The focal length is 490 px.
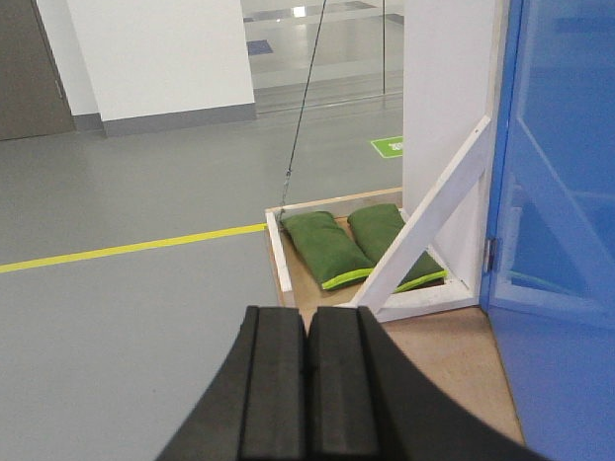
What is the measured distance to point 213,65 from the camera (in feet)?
9.824

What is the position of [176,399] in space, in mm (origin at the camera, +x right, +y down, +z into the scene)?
(-331, 427, 1261)

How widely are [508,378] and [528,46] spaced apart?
74.7 centimetres

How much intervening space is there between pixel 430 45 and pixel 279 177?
1114 mm

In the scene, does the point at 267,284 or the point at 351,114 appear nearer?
the point at 267,284

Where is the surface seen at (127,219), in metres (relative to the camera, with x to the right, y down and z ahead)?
(-0.783, -0.048, 2.132)

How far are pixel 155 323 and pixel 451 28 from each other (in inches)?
47.05

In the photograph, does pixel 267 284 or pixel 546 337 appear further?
pixel 267 284

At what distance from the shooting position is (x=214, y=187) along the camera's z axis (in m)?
2.337

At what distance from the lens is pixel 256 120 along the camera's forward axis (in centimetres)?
314.7

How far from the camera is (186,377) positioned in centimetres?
132.0

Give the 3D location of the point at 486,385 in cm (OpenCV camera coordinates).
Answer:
(42.4, 36.7, 118.3)

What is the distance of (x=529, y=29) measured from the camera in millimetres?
961

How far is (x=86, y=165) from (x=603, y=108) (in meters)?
2.628

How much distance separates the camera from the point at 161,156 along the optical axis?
2755 millimetres

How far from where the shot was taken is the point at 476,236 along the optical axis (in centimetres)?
133.1

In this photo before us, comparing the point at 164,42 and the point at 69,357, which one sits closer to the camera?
the point at 69,357

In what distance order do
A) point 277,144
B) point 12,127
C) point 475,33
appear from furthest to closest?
point 12,127, point 277,144, point 475,33

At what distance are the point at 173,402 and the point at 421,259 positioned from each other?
0.821 m

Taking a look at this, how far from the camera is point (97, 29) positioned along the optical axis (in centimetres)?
281.1

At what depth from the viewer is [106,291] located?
5.535ft

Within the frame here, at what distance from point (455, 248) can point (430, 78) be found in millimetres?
513

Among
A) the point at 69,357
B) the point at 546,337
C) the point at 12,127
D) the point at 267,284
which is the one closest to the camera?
the point at 546,337
